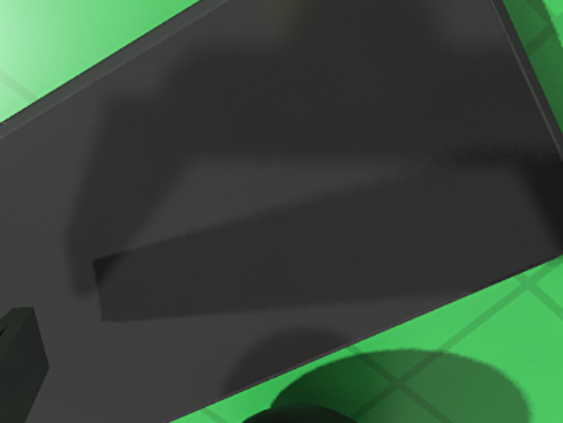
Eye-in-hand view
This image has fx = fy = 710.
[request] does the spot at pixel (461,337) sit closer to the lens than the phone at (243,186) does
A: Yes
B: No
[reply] B
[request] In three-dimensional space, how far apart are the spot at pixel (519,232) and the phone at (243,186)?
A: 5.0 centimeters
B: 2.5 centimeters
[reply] A
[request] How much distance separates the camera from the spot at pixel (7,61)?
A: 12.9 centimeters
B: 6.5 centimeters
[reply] A
